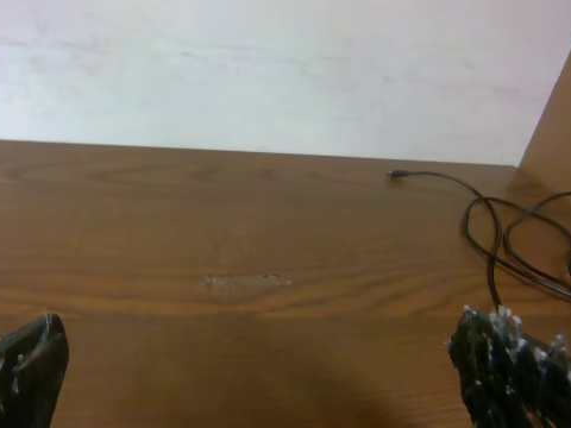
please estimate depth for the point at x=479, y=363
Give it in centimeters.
8.4
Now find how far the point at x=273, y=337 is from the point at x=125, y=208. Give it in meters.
0.241
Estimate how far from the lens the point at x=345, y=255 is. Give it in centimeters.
41.9
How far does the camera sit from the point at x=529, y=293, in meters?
0.408
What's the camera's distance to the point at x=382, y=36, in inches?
22.2
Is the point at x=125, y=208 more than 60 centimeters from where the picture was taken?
no
